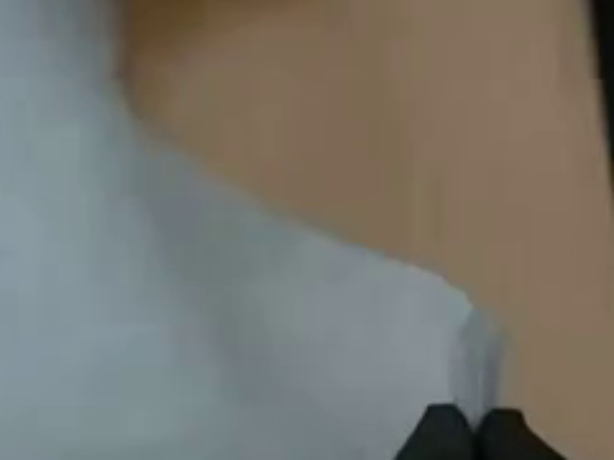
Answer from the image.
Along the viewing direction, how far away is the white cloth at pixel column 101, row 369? Approx. 8.4 inches
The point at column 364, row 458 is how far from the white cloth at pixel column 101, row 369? Approx. 2.8 inches
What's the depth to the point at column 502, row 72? Approx. 9.7 inches
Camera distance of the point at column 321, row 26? Approx. 9.7 inches
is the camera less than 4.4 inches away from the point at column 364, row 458 No
